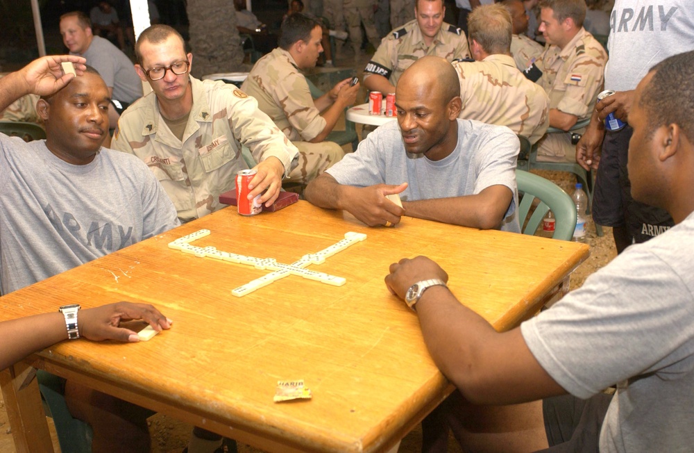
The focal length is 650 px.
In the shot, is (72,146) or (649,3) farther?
(649,3)

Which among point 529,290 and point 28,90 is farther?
point 28,90

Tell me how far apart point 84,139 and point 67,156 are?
102mm

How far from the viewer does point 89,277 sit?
201 cm

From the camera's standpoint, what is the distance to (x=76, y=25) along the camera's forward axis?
6254 millimetres

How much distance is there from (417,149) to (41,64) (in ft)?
4.77

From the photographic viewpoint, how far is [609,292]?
4.05ft

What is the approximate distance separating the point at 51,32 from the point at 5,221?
7.26 meters

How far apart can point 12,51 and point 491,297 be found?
944 cm

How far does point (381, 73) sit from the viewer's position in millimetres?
6254

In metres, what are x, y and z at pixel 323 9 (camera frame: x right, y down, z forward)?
(-0.51, -4.65, 14.02)

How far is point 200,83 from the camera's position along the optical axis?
336 cm

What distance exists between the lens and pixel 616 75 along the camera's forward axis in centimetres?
330

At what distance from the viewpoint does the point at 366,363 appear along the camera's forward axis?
4.72ft

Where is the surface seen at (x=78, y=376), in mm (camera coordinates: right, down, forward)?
(-675, 376, 1645)

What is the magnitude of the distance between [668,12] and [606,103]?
48cm

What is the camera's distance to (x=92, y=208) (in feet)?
8.04

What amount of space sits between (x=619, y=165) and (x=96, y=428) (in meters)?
2.80

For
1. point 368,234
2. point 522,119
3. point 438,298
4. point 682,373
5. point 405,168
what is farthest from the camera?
point 522,119

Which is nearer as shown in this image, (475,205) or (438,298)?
(438,298)

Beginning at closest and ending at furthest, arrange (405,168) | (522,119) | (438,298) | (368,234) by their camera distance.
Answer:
(438,298) < (368,234) < (405,168) < (522,119)

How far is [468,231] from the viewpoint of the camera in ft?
7.55

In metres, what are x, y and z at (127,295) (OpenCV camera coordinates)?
(-0.62, 0.20, 1.86)
